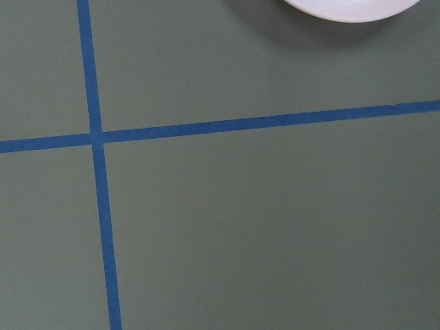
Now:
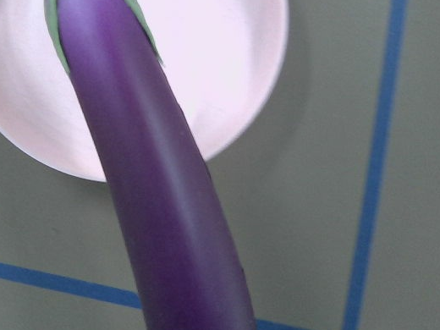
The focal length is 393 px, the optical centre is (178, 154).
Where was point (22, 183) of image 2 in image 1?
[262, 38]
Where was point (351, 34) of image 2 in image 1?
out of view
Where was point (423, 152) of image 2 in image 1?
out of view
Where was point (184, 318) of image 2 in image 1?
out of view
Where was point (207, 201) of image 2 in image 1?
moved
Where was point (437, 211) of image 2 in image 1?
out of view
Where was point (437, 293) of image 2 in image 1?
out of view
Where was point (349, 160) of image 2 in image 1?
out of view
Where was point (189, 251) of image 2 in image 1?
out of view
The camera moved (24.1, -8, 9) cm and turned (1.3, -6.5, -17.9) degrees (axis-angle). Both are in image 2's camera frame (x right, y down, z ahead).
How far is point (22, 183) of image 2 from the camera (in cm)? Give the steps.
In image 1: (262, 38)
Lens distortion: small
Without the rotation = (262, 38) rotated by (-1.3, 6.5, 17.9) degrees = (340, 83)
Parallax in x = 340 - 22 = 318 px
Pixels from centre = 340 - 178 = 162 px
Depth = (focal length * move right - pixels from centre * move ahead) / parallax = (393 * 24.1 - 162 * 9) / 318 = (9471.3 - 1458) / 318 = 8013.3 / 318 = 25.2 cm
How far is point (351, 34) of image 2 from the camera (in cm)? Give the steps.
In image 1: out of view, so can't triangulate
Depth by eye ~ 24.3 cm
